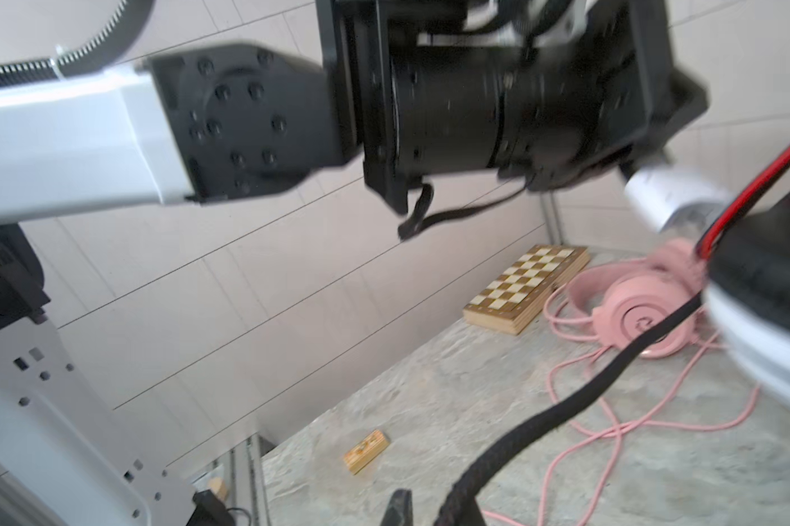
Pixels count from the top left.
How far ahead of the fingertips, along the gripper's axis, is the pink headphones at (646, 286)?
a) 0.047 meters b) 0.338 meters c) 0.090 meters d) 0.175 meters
b
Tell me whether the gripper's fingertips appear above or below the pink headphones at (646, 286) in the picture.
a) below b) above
a
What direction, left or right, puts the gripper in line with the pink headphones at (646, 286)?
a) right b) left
a
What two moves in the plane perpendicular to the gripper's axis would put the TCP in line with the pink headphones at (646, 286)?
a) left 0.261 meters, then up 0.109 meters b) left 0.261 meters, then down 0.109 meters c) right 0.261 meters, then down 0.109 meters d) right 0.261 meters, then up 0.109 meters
c
